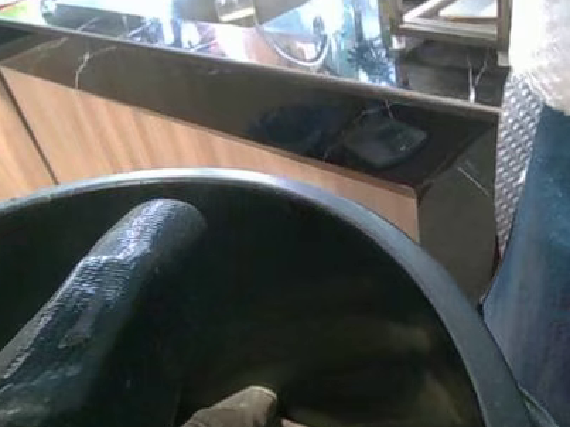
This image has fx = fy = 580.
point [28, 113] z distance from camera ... 122.1 centimetres
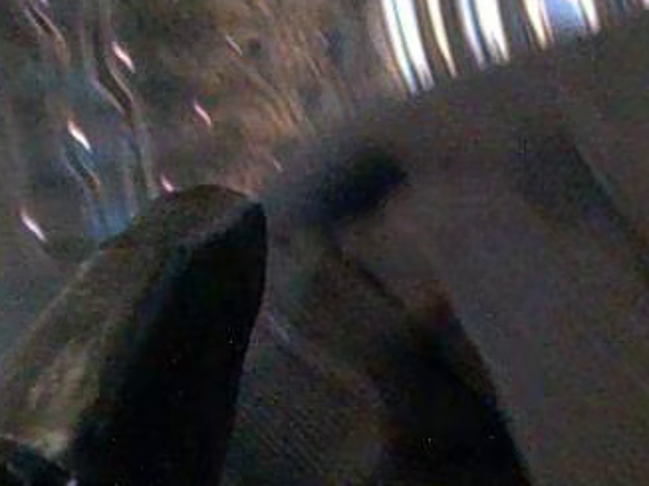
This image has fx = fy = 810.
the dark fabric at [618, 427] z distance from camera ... 9.5 centimetres
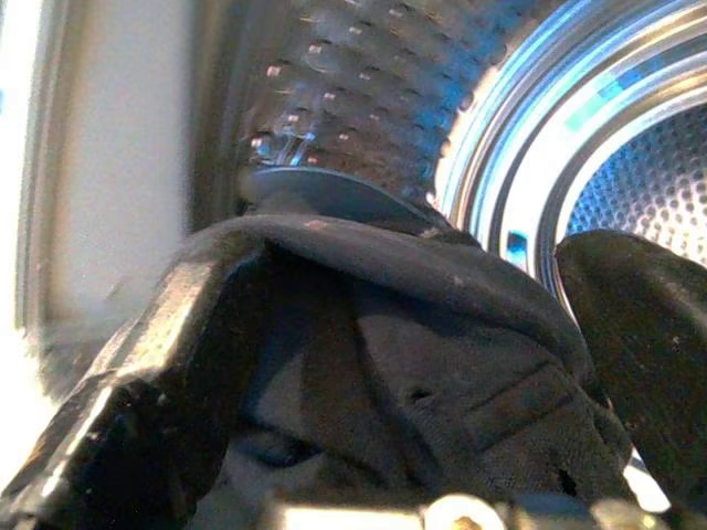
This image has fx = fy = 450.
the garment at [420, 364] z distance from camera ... 10.1 centimetres
